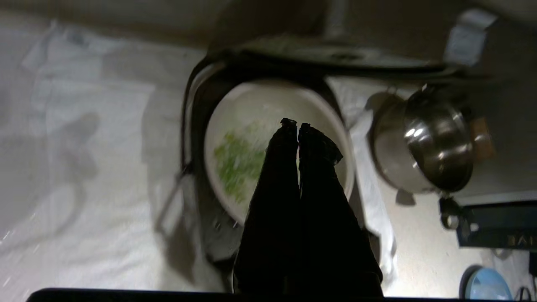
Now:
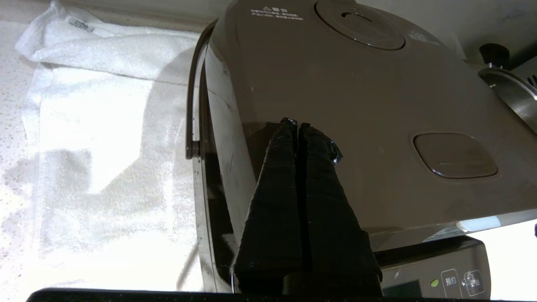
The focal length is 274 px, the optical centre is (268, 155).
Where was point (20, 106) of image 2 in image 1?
[27, 114]
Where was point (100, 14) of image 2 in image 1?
[93, 29]
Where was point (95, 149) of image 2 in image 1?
[96, 152]
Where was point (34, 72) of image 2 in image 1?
[35, 83]
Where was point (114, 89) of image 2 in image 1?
[109, 99]
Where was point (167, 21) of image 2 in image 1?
[155, 38]
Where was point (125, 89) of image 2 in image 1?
[118, 99]
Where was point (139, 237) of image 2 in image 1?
[136, 225]
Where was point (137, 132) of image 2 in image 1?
[131, 138]
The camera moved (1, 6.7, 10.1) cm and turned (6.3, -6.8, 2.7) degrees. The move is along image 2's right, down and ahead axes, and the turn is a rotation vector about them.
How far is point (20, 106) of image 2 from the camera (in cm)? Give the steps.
Same point in image 1: (27, 114)
Lens distortion: small
Corrected for the turn = (27, 114) rotated by (-6.3, 6.8, -2.7) degrees = (80, 156)
Disparity in x = 80 - 20 = 60 px
Pixels from centre = 80 - 268 = -188 px
Depth = (focal length * move right - pixels from centre * move ahead) / disparity = (274 * 1 - (-188) * 10.1) / 60 = (274 - (-1898.8)) / 60 = 2172.8 / 60 = 36.2 cm
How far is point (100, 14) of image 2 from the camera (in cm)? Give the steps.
Same point in image 1: (93, 29)
Lens distortion: small
Corrected for the turn = (93, 29) rotated by (-6.3, 6.8, -2.7) degrees = (137, 77)
Disparity in y = 77 - 14 = 63 px
Pixels from centre = 77 - 155 = -78 px
Depth = (focal length * move down - pixels from centre * move ahead) / disparity = (274 * 6.7 - (-78) * 10.1) / 63 = (1835.8 - (-787.8)) / 63 = 2623.6 / 63 = 41.6 cm
